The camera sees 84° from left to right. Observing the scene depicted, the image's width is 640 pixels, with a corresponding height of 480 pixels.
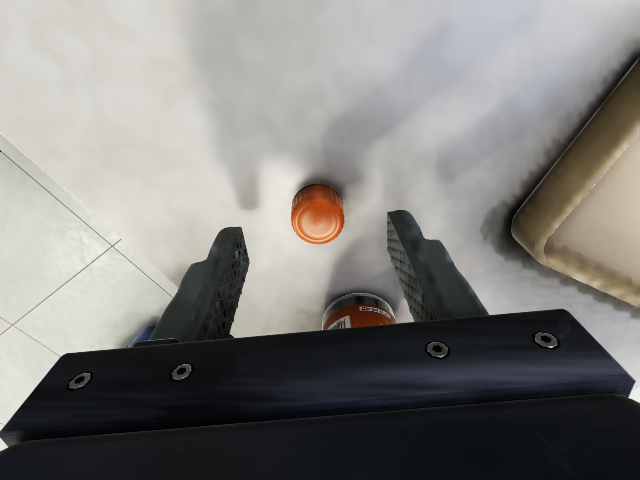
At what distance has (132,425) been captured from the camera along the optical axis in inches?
2.43

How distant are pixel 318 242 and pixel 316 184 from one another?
0.098 feet

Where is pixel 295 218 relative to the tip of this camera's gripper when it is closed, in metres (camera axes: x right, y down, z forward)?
(-0.010, -0.009, 0.010)

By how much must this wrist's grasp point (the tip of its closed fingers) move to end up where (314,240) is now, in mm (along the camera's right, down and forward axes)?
(-1, 1, 16)

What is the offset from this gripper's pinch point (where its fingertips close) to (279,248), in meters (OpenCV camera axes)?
(-0.021, 0.006, 0.039)

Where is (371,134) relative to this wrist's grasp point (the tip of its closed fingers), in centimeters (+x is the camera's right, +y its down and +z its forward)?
(2.7, -5.0, 0.9)

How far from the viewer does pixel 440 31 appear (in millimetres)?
152

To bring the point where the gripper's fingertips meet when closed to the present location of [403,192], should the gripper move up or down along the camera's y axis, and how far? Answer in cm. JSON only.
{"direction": "up", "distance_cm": 2.4}

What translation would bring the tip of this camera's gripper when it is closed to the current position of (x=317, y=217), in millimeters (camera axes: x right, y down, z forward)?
(1, -10, 10)

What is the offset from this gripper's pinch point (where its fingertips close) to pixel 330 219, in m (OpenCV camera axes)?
(0.007, -0.009, 0.011)

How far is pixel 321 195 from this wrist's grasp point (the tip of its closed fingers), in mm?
22

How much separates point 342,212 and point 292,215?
25 mm

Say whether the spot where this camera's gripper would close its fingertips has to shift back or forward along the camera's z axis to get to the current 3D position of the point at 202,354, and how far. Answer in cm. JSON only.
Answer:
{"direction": "back", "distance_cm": 9.0}

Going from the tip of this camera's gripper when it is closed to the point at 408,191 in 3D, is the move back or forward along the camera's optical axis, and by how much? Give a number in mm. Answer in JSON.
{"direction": "forward", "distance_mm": 23}

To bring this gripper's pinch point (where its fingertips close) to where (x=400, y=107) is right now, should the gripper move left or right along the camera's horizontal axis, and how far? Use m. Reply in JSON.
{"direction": "right", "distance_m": 0.040}

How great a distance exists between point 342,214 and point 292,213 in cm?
2.4

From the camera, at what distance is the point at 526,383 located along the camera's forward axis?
61 mm

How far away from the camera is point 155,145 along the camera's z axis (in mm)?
173

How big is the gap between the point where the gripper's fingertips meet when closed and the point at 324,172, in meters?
0.038

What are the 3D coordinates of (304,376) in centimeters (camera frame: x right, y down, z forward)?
(-0.3, 2.6, 6.7)
